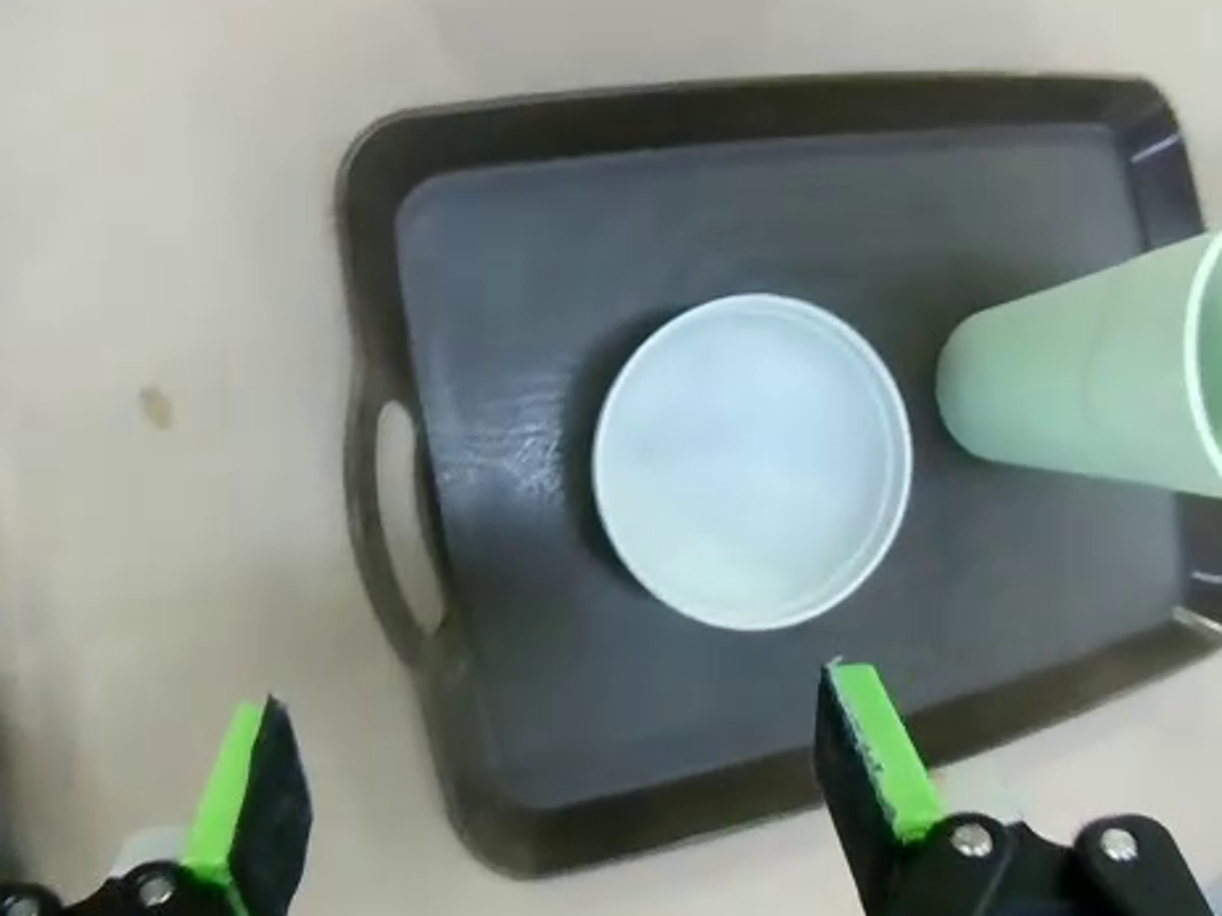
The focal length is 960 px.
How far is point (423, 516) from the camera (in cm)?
34.8
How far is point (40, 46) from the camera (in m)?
0.318
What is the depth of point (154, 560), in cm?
32.7
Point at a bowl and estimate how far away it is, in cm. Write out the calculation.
Position in the image: (756, 460)
Edge pixels: (637, 579), (870, 346)
Apparent size = √((870 - 637)² + (579 - 346)²) = 330 px
Physical size ≈ 11.4 cm
Distance = focal length × physical size / apparent size = 960 × 11.4 / 330 = 33.2 cm
